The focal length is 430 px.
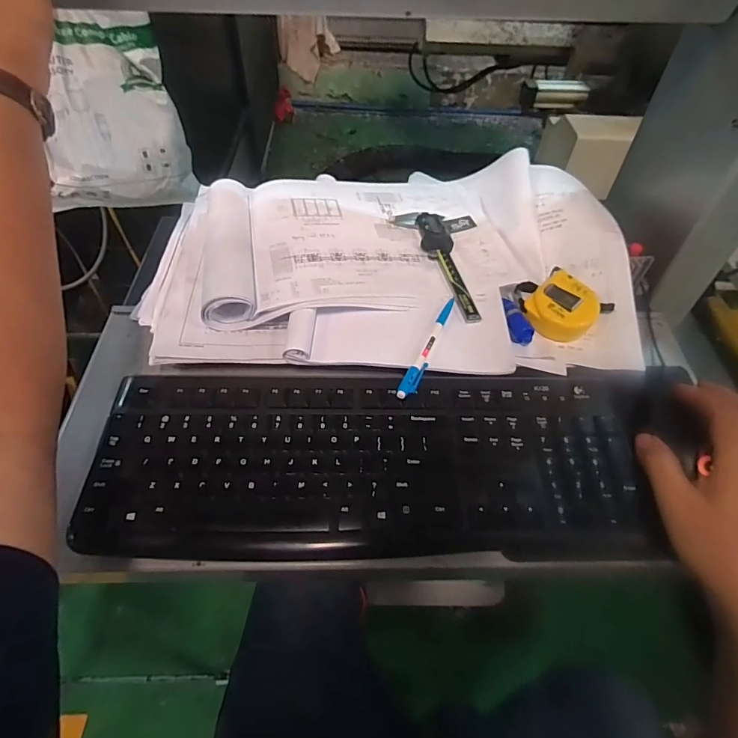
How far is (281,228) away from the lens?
0.475m

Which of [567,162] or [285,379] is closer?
[285,379]

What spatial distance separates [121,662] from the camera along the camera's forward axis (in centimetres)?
122.3

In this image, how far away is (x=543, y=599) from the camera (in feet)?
3.925

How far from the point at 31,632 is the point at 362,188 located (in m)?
0.525

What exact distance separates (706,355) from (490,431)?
1196 millimetres

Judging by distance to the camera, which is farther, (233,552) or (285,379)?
(285,379)

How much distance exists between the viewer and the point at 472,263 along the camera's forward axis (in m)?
0.483

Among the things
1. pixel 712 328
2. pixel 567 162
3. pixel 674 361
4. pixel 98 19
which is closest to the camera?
pixel 674 361

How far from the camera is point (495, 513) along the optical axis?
0.326 metres

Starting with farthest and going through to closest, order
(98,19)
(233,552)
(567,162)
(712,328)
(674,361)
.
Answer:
1. (567,162)
2. (712,328)
3. (98,19)
4. (674,361)
5. (233,552)

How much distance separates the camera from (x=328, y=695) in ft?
1.927

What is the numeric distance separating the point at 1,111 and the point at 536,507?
0.471 m

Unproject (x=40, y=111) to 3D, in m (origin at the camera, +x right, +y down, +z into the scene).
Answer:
(-0.244, -0.192, 0.320)

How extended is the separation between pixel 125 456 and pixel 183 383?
7.5 cm

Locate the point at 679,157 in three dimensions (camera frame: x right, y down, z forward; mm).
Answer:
(335, -228, 465)

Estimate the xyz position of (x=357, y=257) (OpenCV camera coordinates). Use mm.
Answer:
(-12, -118, 459)

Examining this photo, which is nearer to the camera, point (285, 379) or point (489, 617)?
point (285, 379)

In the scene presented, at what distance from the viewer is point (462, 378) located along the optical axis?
0.391 m

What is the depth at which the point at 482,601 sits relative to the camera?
1.105 meters

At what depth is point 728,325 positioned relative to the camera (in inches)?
45.20

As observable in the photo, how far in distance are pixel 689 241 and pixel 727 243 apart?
42mm

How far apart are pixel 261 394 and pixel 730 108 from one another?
0.509 metres
